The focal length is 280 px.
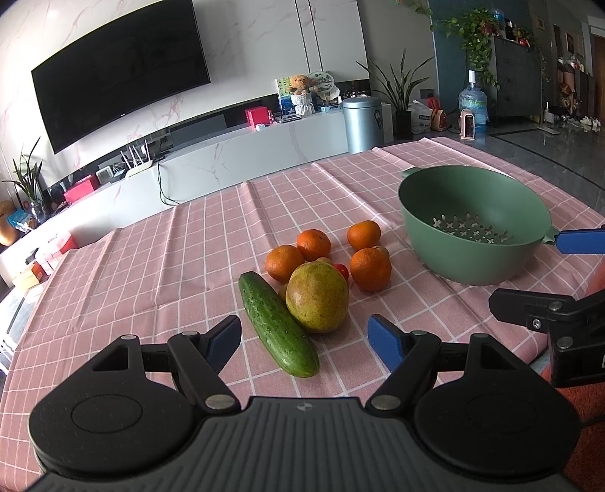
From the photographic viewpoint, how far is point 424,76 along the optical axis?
6.457 ft

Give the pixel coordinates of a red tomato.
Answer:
[342, 270]

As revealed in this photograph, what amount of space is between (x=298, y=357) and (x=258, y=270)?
0.171m

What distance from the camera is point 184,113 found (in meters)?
1.604

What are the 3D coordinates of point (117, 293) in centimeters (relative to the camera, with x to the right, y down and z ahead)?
(-30.5, 6.6, 38.5)

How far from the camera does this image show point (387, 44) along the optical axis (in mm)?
1731

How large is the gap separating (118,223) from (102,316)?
1.574 m

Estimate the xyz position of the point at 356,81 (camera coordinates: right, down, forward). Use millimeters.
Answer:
(401, -1307, 1839)

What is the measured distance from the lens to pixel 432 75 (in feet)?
6.503

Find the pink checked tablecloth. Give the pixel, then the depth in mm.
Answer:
(151, 265), 431 mm

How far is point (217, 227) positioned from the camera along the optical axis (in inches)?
19.24

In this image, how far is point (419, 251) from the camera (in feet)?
0.957

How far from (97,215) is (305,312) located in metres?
1.875

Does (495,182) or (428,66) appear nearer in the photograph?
(495,182)

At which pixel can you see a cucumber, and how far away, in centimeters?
[278,324], 24.9 centimeters

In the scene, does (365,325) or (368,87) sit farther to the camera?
(368,87)

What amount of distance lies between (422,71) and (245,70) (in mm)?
1524

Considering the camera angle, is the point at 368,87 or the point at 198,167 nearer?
the point at 198,167

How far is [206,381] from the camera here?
6.7cm

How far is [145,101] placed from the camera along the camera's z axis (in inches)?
54.60

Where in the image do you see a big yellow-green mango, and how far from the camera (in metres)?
(317, 297), 0.242 metres

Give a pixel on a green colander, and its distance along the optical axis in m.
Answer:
[473,223], 0.365 m
